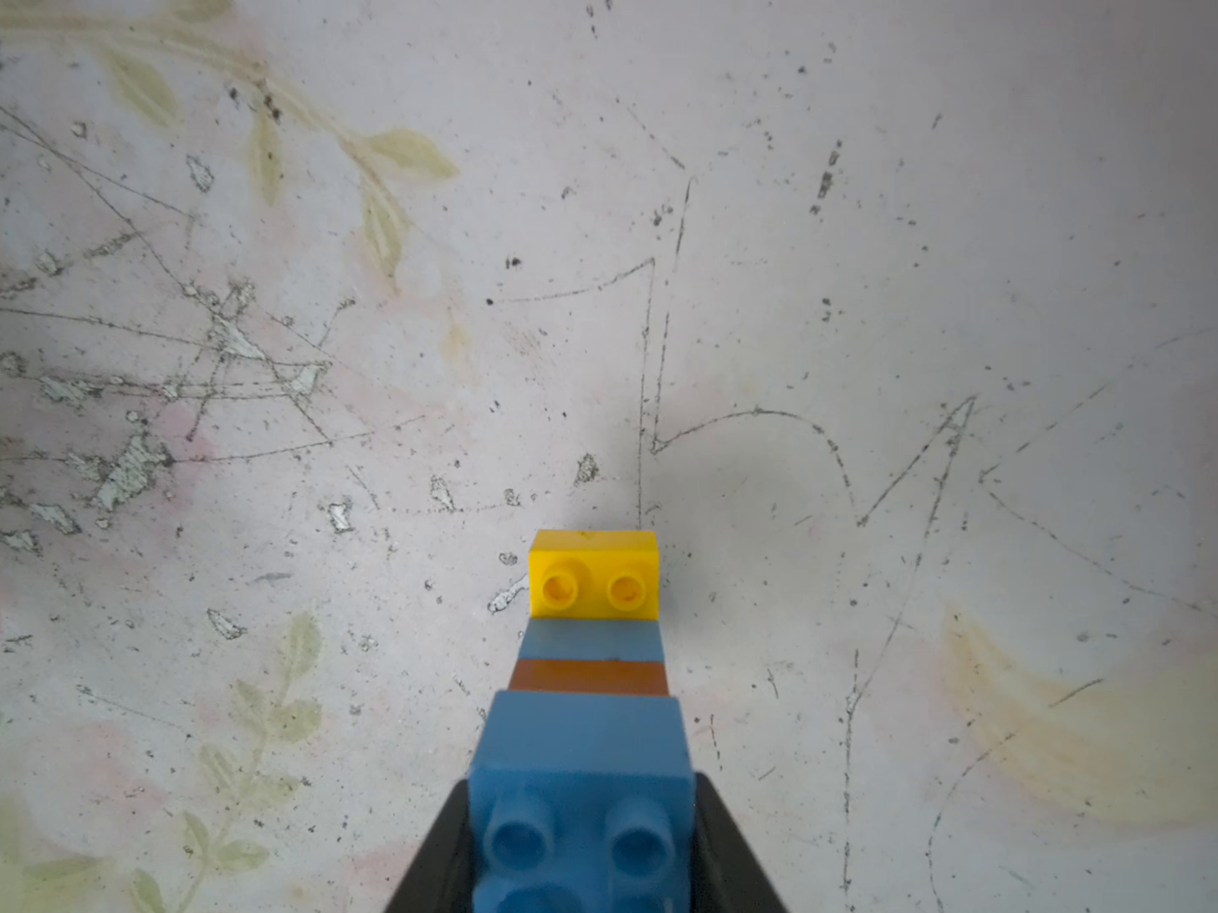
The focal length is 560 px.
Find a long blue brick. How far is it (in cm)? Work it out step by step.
Location: (555, 639)
Edge pixels: (523, 637), (662, 641)
Size in pixels = sqrt((662 - 523)^2 + (641 - 637)^2) = 139 px
True size ≈ 3.1 cm
Distance = focal length * true size / size in pixels = 560 * 3.1 / 139 = 12.5 cm
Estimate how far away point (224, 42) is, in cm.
17.3
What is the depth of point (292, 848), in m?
0.228
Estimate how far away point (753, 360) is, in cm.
17.9
